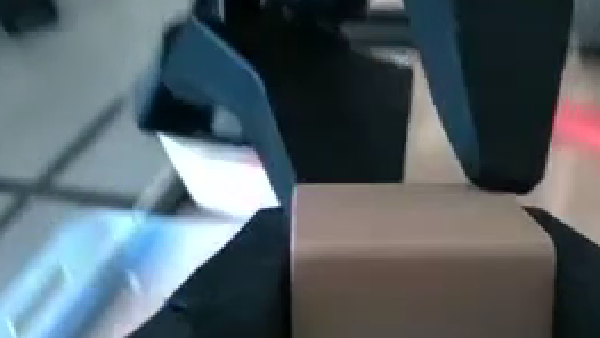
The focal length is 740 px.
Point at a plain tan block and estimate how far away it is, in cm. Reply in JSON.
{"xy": [420, 259], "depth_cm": 8.3}
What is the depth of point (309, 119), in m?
0.163
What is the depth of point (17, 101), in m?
3.023
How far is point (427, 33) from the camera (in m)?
0.116
